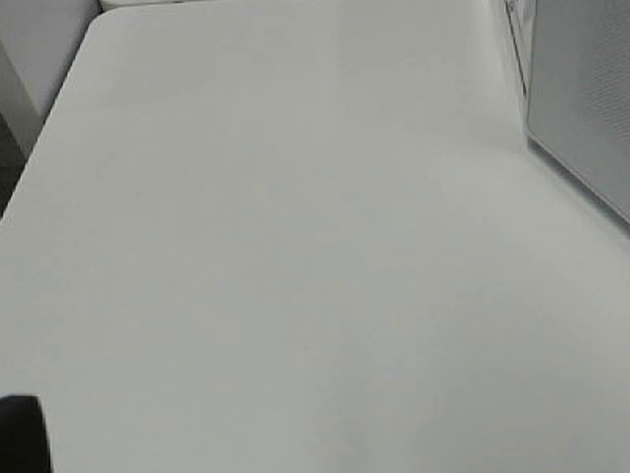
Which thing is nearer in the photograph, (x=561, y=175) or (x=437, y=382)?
(x=437, y=382)

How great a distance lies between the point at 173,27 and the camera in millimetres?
692

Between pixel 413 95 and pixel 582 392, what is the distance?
27.3 centimetres

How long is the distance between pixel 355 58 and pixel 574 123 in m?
0.215

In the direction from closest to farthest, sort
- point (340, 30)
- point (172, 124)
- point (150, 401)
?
point (150, 401) < point (172, 124) < point (340, 30)

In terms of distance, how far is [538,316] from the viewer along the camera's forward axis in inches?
16.87

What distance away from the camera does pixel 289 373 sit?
42.7cm

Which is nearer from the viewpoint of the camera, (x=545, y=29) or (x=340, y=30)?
(x=545, y=29)

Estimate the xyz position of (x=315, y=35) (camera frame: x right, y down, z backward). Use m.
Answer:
(0.000, -0.168, -0.654)

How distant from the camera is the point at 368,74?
606mm

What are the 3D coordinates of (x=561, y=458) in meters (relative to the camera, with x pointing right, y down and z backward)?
(0.119, 0.107, -0.369)

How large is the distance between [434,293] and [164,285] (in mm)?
166

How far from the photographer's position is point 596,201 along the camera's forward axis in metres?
0.481

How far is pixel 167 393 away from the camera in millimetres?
429

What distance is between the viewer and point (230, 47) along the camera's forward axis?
0.658m

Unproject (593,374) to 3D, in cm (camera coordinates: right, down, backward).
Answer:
(14.5, 7.2, -39.8)

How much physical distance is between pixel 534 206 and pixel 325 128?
6.56 inches

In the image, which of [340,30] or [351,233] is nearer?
[351,233]

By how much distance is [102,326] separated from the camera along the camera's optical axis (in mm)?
470

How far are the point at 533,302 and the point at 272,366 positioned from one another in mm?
152

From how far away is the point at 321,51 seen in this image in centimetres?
63.6

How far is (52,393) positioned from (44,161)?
0.698 ft

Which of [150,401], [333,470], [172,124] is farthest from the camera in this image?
[172,124]
